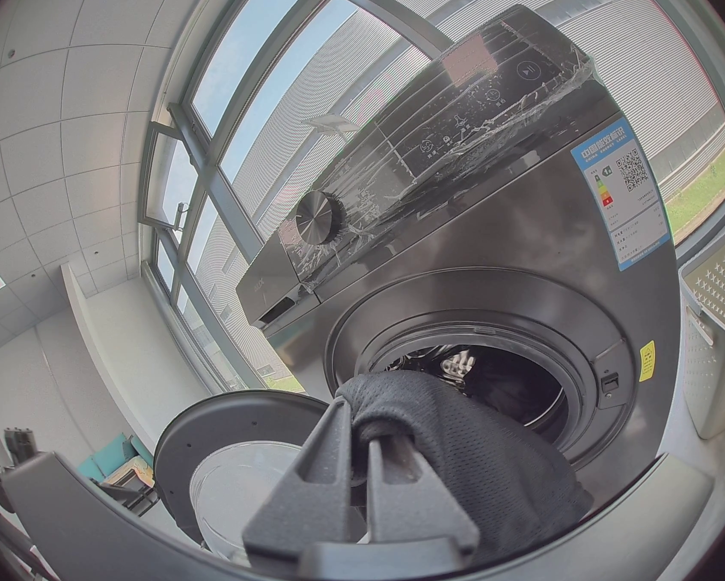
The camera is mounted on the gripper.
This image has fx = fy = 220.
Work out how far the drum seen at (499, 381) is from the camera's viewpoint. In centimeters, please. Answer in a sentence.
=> Relative to the camera, the drum seen at (499, 381) sits at a depth of 36.3 cm.
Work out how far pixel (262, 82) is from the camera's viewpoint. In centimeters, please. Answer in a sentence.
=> Relative to the camera, pixel (262, 82) sits at a depth of 94.1 cm.
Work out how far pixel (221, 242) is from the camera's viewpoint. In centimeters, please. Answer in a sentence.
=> Relative to the camera, pixel (221, 242) sits at a depth of 167.4 cm.
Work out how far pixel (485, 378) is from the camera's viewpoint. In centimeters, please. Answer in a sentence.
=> Relative to the camera, pixel (485, 378) sits at a depth of 38.7 cm.
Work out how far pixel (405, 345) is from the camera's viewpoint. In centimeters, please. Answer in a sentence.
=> Relative to the camera, pixel (405, 345) sits at a depth of 26.4 cm.
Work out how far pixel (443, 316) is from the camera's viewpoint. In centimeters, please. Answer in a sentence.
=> Relative to the camera, pixel (443, 316) sits at a depth of 23.4 cm.
